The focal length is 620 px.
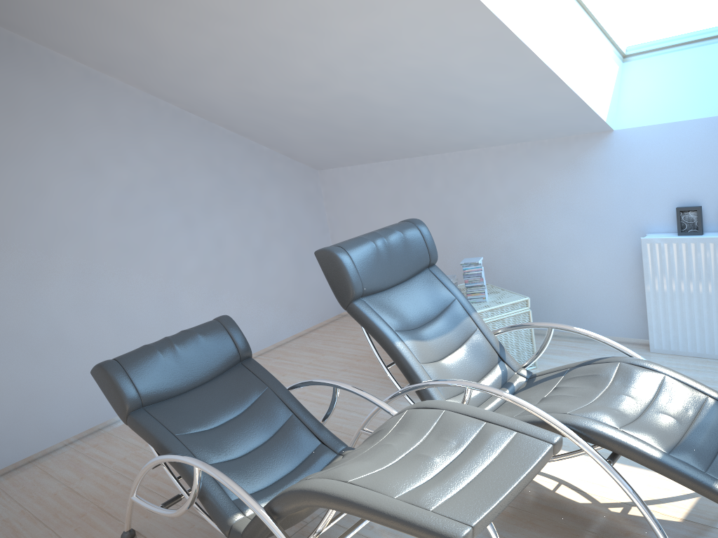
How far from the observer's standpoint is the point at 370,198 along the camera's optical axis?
573cm

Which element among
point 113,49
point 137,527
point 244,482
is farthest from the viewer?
point 113,49

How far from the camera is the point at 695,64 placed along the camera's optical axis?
3852 millimetres

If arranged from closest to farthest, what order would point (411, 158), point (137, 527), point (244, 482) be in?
point (244, 482) < point (137, 527) < point (411, 158)

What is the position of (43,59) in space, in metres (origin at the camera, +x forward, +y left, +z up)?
(4.26, 2.16, 1.44)

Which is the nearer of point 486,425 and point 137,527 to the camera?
point 486,425

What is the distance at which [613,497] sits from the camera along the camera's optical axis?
2777mm

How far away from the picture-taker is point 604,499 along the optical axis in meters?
2.78

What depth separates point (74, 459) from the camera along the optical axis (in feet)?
13.6

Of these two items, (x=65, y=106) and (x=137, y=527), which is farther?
(x=65, y=106)

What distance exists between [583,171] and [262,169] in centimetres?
277

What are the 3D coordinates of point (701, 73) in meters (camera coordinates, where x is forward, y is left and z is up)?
(3.82, -2.10, 1.20)

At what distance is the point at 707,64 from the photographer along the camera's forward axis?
12.5 ft

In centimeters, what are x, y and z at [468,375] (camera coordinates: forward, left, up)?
(314, -55, -54)

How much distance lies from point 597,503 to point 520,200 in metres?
2.50

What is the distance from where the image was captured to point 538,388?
3004 millimetres

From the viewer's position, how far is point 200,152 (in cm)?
515

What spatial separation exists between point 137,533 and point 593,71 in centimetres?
371

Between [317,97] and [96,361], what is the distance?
2.50 metres

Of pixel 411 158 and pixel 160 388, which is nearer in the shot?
pixel 160 388

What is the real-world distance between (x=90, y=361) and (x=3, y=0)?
2426 millimetres

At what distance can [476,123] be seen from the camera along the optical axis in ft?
14.3

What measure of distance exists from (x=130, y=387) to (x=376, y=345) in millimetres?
2778
